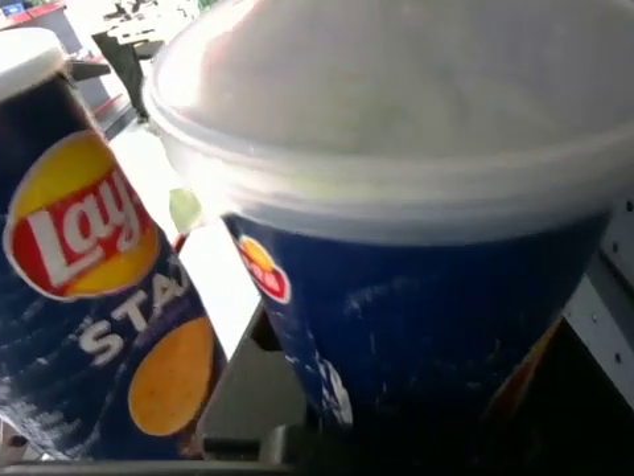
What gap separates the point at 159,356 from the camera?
0.166 m

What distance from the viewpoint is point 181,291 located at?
170 mm

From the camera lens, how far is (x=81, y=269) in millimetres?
132

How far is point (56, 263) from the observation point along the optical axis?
4.95 inches

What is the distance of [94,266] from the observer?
0.135 m

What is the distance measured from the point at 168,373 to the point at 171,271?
40mm

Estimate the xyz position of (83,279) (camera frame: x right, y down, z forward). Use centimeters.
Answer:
(-6.8, 1.2, 13.3)

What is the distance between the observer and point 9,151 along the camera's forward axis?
10.9 centimetres

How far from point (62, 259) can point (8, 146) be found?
33mm

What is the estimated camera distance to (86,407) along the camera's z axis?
15.0cm

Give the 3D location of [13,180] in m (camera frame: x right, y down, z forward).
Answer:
(-0.073, -0.014, 0.111)

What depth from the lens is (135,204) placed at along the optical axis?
145 millimetres

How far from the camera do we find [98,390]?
0.151 m

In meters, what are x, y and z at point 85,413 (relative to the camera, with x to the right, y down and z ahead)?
(-0.076, 0.058, 0.150)
